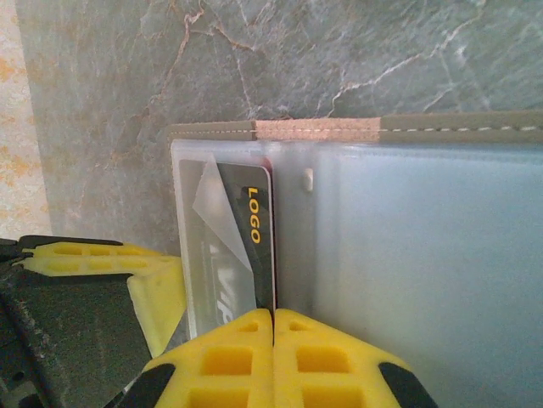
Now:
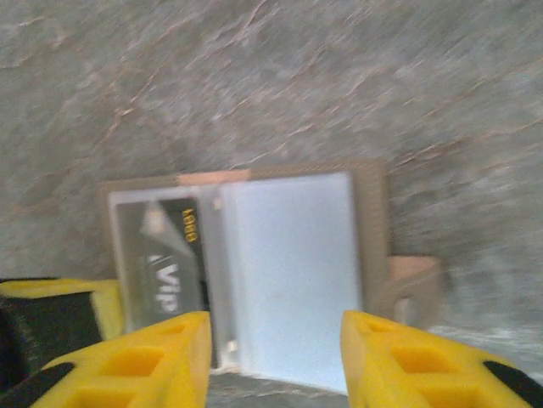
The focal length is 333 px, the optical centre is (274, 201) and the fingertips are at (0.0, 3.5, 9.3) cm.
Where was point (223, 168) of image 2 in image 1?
[321, 101]
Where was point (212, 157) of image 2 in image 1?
[305, 77]
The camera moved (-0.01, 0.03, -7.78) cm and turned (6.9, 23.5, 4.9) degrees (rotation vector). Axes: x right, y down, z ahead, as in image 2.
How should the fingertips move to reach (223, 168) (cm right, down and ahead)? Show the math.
Match in image 1: (321, 101)
Lens distortion: small
Corrected for the turn = (321, 101) rotated by (-6.9, -23.5, -4.9) degrees = (175, 144)
Parallax in x = 175 - 223 = -48 px
Pixels from centre = 175 - 274 = -99 px
Depth = (focal length * move right - pixels from centre * move ahead) / parallax = (333 * (-0.01) - (-99) * (-7.78)) / (-48) = (-3.33 - 770.22) / (-48) = -773.55 / (-48) = 16.1 cm
Right of the camera = (x - centre x) * depth / focal length = (223 - 274) * 16.1 / 333 = -2.5 cm
Down from the camera = (y - centre y) * depth / focal length = (168 - 201) * 16.1 / 333 = -1.6 cm
From the fingertips = (right, down, depth) - fingertips = (-2.5, -1.6, 16.1) - (0.0, 3.5, 9.3) = (-2.5, -5.1, 6.8) cm
Would the fingertips close on that exact spot? no
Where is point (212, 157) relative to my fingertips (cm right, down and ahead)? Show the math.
Match in image 1: (305, 77)
Lens distortion: small
Corrected for the turn = (305, 77) rotated by (-6.9, -23.5, -4.9) degrees = (157, 120)
Parallax in x = 157 - 212 = -55 px
Pixels from centre = 157 - 274 = -117 px
Depth = (focal length * move right - pixels from centre * move ahead) / parallax = (333 * (-0.01) - (-117) * (-7.78)) / (-55) = (-3.33 - 910.26) / (-55) = -913.59 / (-55) = 16.6 cm
Right of the camera = (x - centre x) * depth / focal length = (212 - 274) * 16.6 / 333 = -3.1 cm
Down from the camera = (y - centre y) * depth / focal length = (157 - 201) * 16.6 / 333 = -2.2 cm
From the fingertips = (right, down, depth) - fingertips = (-3.1, -2.2, 16.6) - (0.0, 3.5, 9.3) = (-3.1, -5.7, 7.3) cm
Would the fingertips close on that exact spot? no
